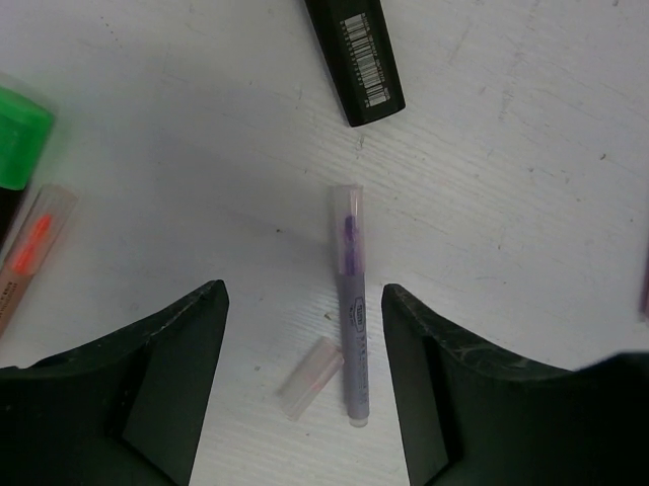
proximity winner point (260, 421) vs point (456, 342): Point (456, 342).
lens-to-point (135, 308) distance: 181 mm.
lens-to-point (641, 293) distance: 198 mm.
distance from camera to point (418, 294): 189 mm.
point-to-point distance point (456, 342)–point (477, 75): 127 mm.
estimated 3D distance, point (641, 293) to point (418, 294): 115 mm.
